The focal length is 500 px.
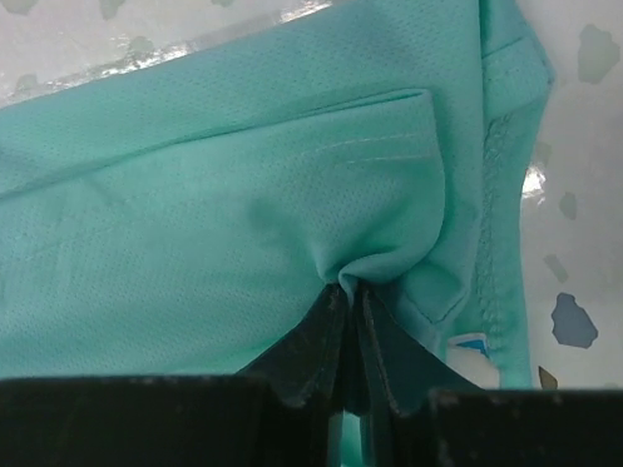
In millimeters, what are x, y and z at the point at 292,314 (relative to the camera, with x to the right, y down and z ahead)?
(-6, 27, 162)

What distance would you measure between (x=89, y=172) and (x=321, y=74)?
0.08 meters

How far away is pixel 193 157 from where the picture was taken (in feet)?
0.49

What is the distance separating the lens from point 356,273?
0.15 m

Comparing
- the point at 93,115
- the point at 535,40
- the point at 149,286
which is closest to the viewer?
the point at 535,40

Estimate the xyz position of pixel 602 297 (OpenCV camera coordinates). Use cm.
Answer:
(8.9, 2.0, 14.2)

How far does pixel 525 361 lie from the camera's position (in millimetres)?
153

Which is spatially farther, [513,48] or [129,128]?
[129,128]

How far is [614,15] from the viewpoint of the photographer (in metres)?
0.12

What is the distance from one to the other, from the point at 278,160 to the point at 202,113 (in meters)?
0.03

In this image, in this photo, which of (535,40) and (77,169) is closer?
(535,40)

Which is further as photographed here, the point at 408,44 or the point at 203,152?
the point at 203,152

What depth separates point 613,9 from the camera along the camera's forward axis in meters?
0.12

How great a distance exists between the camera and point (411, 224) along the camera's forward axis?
0.469 feet

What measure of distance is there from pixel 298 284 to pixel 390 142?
0.05 meters

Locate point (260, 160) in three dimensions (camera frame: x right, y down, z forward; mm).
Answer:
(-15, -21, 145)

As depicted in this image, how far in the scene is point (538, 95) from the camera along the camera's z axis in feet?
0.41

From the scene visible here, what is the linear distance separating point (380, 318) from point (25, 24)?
0.401 ft

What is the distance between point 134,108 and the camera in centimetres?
14.2

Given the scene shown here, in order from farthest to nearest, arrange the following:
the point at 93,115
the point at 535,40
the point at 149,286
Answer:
the point at 149,286, the point at 93,115, the point at 535,40

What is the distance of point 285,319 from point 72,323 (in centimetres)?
7.4

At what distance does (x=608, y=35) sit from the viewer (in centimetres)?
11.7

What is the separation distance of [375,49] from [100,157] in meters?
0.09
